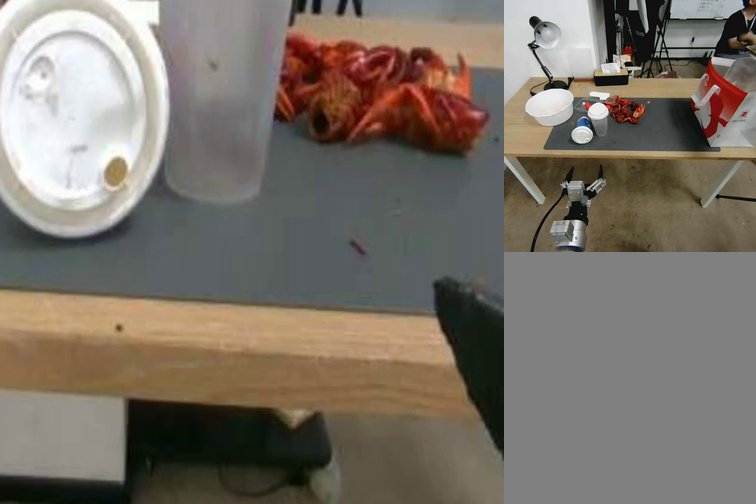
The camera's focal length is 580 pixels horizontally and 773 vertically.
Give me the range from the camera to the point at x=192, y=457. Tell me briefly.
About 1.22 m.
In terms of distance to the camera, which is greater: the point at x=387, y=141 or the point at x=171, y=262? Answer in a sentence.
The point at x=387, y=141 is further away.
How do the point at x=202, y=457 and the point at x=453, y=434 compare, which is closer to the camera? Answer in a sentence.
I'd say the point at x=202, y=457.
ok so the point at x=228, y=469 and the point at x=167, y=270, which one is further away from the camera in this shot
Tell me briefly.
The point at x=228, y=469.
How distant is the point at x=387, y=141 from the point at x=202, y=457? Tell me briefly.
0.92 m or so.
